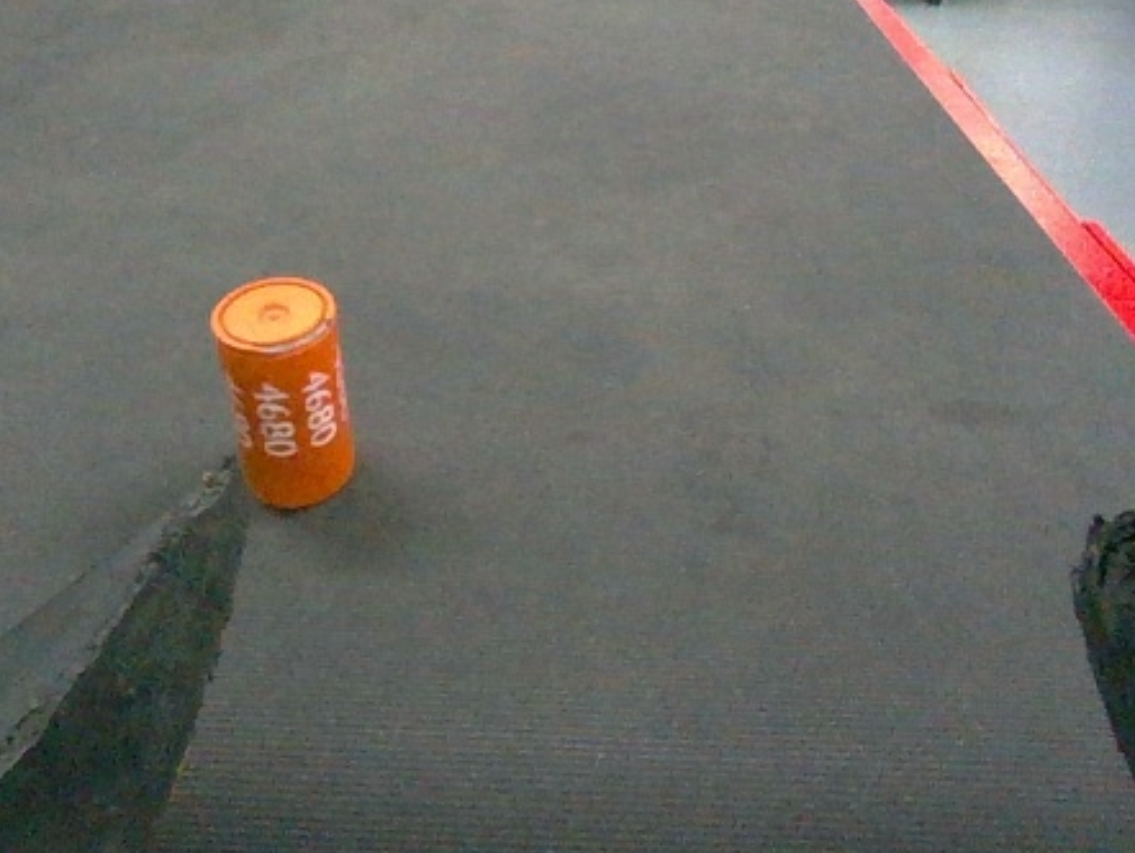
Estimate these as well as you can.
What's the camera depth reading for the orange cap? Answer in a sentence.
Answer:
The orange cap lies at roughly 37.5 centimetres from the camera.
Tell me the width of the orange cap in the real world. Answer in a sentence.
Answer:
For the orange cap, the width is 4.1 centimetres.
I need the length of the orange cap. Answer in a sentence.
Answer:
Measured along its longest side, the orange cap is about 9.2 centimetres.
